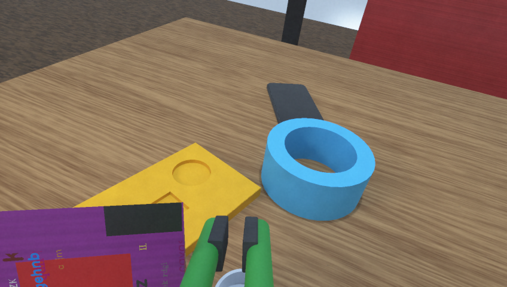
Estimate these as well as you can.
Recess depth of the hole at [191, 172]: 5 mm
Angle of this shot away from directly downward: 53 degrees
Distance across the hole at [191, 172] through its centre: 40 mm
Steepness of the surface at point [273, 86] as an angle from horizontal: 0 degrees
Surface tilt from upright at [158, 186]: 90 degrees
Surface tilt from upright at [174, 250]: 22 degrees
